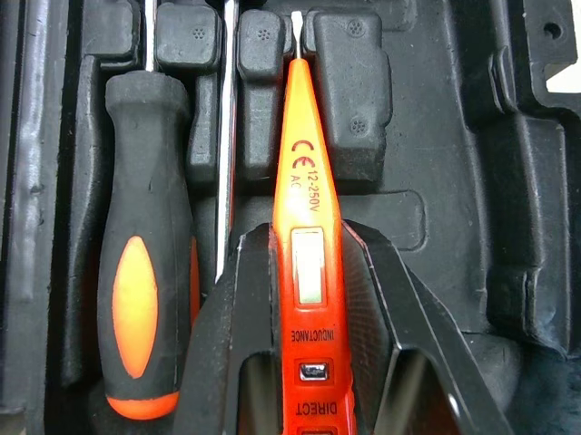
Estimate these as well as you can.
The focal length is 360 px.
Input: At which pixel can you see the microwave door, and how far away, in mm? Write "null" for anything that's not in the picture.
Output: null
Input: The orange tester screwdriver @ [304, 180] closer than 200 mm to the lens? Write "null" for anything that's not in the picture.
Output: Yep.
